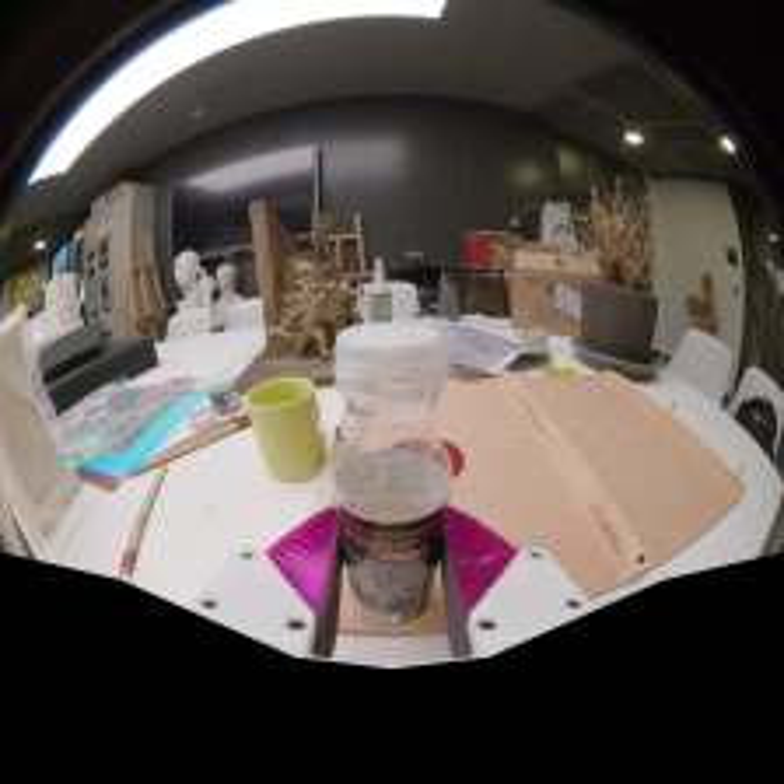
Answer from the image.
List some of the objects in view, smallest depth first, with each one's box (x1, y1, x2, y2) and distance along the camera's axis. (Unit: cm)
1. yellow-green mug: [245, 378, 326, 483]; 28.3 cm
2. paintbrush: [133, 416, 248, 476]; 40.0 cm
3. small glass jar: [206, 374, 242, 416]; 45.3 cm
4. gray plant pot: [581, 284, 658, 364]; 54.3 cm
5. brown sculpture: [266, 210, 360, 360]; 56.8 cm
6. cardboard box: [511, 245, 602, 336]; 84.5 cm
7. white chair: [224, 298, 262, 332]; 144.7 cm
8. white chair: [164, 308, 210, 343]; 154.2 cm
9. white chair: [357, 280, 420, 322]; 175.2 cm
10. cardboard box: [462, 231, 504, 270]; 192.9 cm
11. black television: [172, 147, 318, 259]; 196.0 cm
12. white plaster bust: [175, 248, 214, 312]; 205.0 cm
13. white plaster bust: [214, 262, 242, 329]; 207.0 cm

